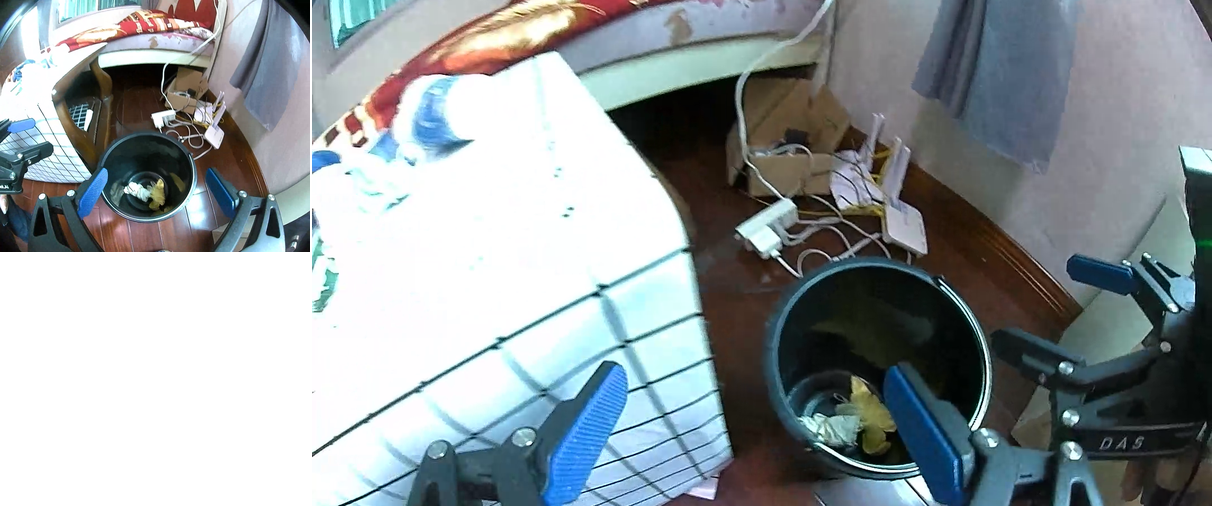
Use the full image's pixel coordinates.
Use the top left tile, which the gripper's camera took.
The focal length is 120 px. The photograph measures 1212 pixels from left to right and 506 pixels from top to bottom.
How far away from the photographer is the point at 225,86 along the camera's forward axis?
2.218ft

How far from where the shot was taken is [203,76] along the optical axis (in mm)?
804

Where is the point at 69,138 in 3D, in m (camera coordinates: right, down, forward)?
(-0.181, 0.009, 0.198)

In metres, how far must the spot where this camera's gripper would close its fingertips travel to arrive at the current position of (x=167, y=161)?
0.273

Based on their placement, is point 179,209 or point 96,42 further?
point 96,42

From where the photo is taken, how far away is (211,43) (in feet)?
1.859

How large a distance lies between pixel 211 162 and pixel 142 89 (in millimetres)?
735

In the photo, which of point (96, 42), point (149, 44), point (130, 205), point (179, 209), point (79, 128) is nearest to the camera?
point (179, 209)

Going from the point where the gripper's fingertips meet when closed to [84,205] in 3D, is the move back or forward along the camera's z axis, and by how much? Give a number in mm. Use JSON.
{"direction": "back", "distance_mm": 68}

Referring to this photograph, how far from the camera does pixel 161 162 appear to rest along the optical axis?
0.426 metres

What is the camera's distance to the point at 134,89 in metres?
0.912

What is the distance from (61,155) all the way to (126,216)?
0.718ft

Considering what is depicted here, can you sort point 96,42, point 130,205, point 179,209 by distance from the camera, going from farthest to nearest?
point 96,42 → point 130,205 → point 179,209

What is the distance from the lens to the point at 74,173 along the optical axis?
11.69 inches

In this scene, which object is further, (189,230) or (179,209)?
(189,230)

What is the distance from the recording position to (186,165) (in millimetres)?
298

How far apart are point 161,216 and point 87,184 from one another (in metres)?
0.191

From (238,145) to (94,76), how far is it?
94.4 centimetres

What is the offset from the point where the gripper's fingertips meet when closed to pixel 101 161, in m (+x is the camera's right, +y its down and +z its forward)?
(-0.138, 0.034, 0.140)

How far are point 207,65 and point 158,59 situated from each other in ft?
1.231

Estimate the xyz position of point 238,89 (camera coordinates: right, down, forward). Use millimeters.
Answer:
(499, -270, 565)

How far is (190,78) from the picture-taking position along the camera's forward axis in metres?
0.811

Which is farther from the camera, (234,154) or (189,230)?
(234,154)

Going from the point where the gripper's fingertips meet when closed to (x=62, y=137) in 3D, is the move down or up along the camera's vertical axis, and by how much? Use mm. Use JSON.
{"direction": "up", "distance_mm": 29}

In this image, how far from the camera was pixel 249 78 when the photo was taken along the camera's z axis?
33.8 cm

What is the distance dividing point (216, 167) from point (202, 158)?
0.092 metres

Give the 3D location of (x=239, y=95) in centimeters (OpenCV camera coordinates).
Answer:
(50.5, -23.2, 56.8)
